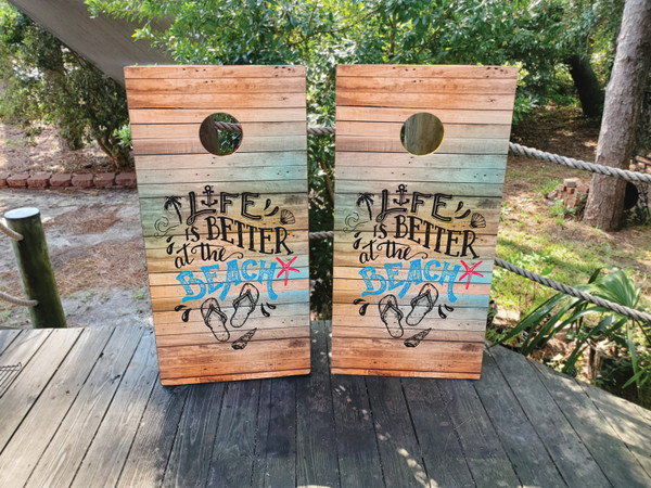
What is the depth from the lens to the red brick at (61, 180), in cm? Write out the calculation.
Edges: (49, 180), (71, 180)
True size across the view ≈ 30.4 cm
Apparent size = 71 - 49 = 22 px
Focal length ≈ 530 px
Distance from the camera = focal length × true size / apparent size = 530 × 30.4 / 22 = 732.4 cm
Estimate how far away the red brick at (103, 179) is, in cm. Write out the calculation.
Edges: (93, 180), (114, 180)
True size across the view ≈ 29.7 cm
Apparent size = 114 - 93 = 21 px
Distance from the camera = focal length × true size / apparent size = 530 × 29.7 / 21 = 749.6 cm
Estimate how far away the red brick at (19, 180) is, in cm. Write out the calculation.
Edges: (6, 180), (27, 178)
True size across the view ≈ 30.0 cm
Apparent size = √((27 - 6)² + (180 - 178)²) = 21 px
Distance from the camera = focal length × true size / apparent size = 530 × 30.0 / 21 = 757.1 cm
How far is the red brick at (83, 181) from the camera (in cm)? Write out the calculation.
Edges: (71, 181), (93, 181)
True size across the view ≈ 30.3 cm
Apparent size = 93 - 71 = 22 px
Distance from the camera = focal length × true size / apparent size = 530 × 30.3 / 22 = 730.0 cm
